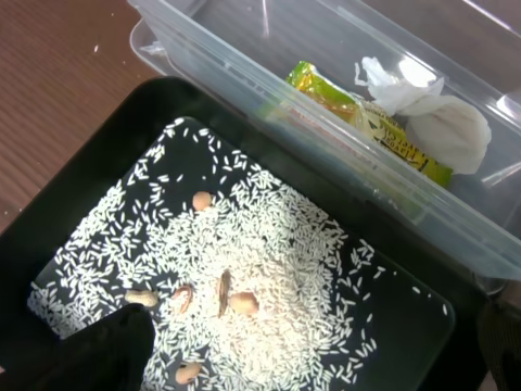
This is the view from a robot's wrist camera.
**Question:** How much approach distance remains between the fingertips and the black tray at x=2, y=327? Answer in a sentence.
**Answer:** In the pointing direction, the distance still to close between the jaws and the black tray at x=2, y=327 is 8 centimeters.

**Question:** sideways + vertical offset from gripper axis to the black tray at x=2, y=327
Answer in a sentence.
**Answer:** The in-plane displacement from the gripper axis to the black tray at x=2, y=327 amounts to 19 centimeters to the left and 9 centimeters down.

